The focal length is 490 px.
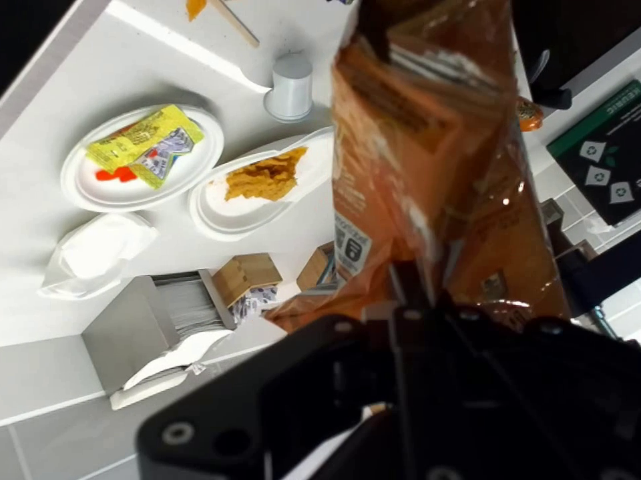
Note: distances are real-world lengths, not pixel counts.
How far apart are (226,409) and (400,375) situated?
1.32 inches

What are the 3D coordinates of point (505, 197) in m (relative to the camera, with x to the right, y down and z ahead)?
(0.056, -0.013, 0.148)

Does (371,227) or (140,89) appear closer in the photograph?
(371,227)

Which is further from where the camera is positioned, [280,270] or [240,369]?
[280,270]

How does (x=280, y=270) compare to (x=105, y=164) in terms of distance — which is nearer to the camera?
(x=105, y=164)

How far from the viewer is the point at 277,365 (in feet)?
0.34

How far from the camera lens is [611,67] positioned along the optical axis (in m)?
1.15

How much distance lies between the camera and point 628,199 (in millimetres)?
1418

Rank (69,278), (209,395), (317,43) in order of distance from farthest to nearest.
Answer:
(69,278)
(317,43)
(209,395)

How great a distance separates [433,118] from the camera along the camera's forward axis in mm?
127

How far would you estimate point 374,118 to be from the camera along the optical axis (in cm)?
13.6

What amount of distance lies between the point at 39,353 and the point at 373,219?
0.74 metres

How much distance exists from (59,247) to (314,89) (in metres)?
0.32

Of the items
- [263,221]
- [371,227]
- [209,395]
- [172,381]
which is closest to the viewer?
[209,395]

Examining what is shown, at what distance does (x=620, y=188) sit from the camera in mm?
1423

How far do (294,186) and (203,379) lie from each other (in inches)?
18.83

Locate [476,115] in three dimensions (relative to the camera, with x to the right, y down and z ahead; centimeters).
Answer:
(4.0, -3.2, 12.6)

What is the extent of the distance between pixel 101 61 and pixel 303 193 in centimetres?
40.6

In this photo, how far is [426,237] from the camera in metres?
0.14

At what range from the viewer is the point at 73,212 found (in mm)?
496

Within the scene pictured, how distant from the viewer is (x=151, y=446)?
0.08m

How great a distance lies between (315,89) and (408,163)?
424 mm

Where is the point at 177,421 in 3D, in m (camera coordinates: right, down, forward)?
(-0.026, 0.033, 0.088)
